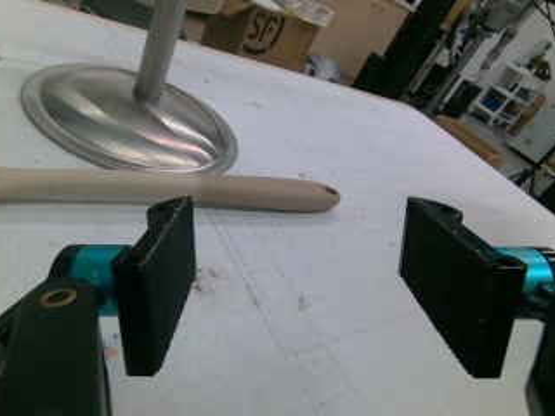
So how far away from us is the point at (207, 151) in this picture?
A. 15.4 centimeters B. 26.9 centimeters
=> B.
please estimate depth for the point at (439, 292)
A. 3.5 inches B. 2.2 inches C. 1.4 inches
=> A.
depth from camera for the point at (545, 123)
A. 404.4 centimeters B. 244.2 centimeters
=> A.
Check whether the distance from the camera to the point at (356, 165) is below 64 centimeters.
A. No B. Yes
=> B.
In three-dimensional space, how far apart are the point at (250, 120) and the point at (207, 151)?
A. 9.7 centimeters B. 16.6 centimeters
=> A.
